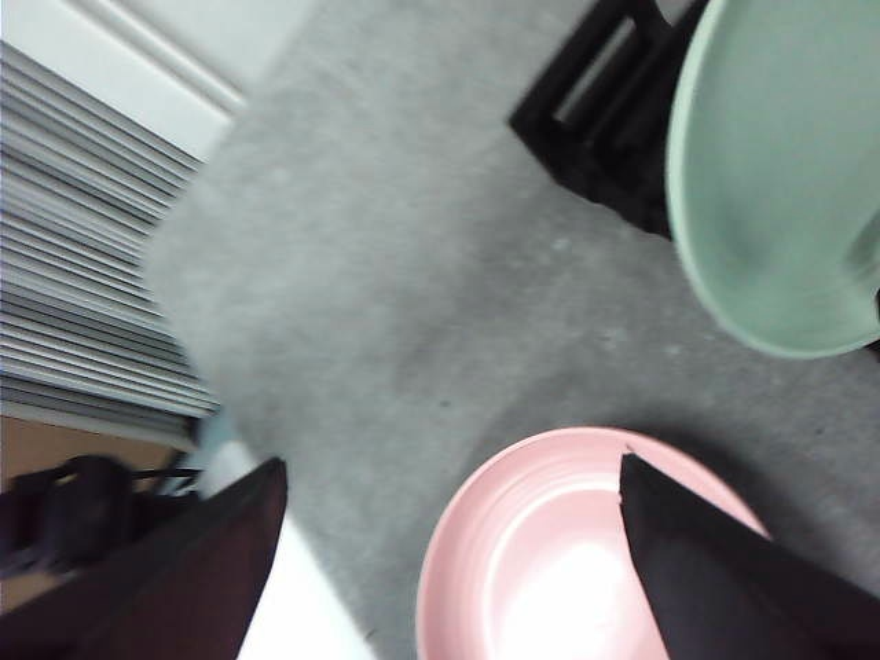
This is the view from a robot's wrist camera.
How much space is there between your fingertips and the pink plate at (x=530, y=578)? No need to be exact. Write numbers in words.
Answer:
Twenty-six centimetres
State the gripper-frame displacement from the fingertips to the pale green plate at (x=774, y=154). No need to be exact. Write numbers in words.
Answer:
Right by thirteen centimetres, up by five centimetres, forward by sixteen centimetres
